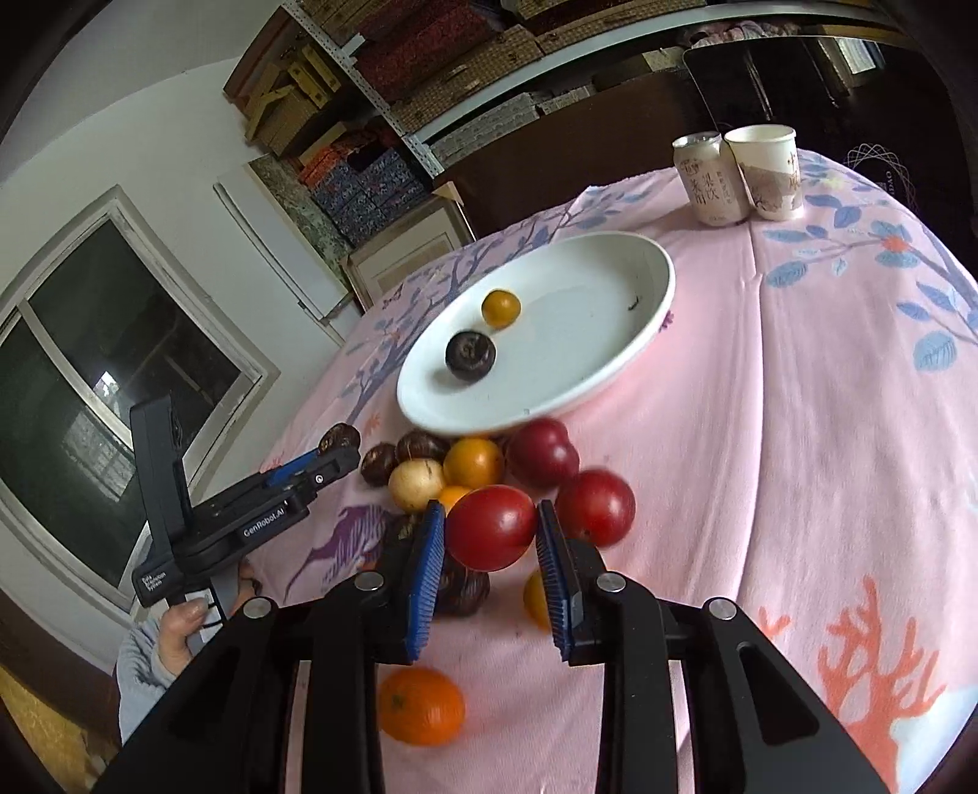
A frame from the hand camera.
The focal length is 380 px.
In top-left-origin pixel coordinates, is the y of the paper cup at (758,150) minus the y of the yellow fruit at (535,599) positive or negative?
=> negative
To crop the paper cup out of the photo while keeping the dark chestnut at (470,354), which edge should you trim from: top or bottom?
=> top
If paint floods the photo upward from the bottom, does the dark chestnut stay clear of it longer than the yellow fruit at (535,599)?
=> yes
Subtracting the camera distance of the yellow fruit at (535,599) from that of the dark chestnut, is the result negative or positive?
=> positive
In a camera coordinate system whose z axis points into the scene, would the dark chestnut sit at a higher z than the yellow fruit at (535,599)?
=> yes
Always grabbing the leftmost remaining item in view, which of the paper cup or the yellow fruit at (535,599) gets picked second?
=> the paper cup
